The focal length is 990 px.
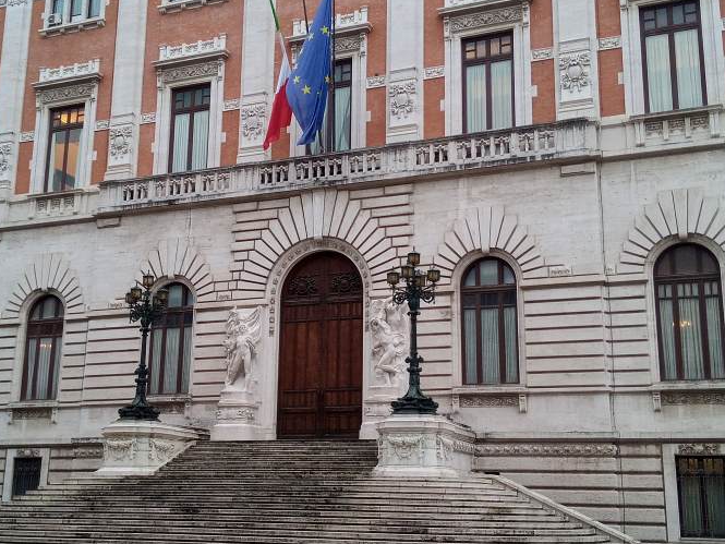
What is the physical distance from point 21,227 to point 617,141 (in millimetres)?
17702

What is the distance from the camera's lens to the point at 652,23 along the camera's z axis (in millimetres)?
24682

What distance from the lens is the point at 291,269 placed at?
87.7 feet

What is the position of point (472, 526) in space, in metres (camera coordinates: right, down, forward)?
(2.01, 4.66, 18.34)

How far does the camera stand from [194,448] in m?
24.4

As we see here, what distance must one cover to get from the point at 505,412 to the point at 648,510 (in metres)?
3.74

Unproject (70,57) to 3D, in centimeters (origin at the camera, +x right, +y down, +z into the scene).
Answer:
(-936, -688, 3111)

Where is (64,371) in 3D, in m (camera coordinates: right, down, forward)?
(-8.61, 2.87, 28.27)

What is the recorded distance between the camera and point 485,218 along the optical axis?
80.6 ft

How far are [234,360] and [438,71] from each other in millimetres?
9319

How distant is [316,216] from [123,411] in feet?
23.3

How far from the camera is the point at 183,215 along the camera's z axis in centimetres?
2792

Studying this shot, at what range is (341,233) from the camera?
26.0m

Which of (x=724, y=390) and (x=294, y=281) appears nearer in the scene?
(x=724, y=390)

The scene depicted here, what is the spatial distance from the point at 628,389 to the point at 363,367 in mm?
6521

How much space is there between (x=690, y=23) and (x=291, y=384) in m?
13.5

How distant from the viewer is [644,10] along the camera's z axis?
81.4ft

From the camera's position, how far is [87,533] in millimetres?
20279

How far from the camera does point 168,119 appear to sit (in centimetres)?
2928

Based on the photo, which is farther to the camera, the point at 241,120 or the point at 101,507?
the point at 241,120
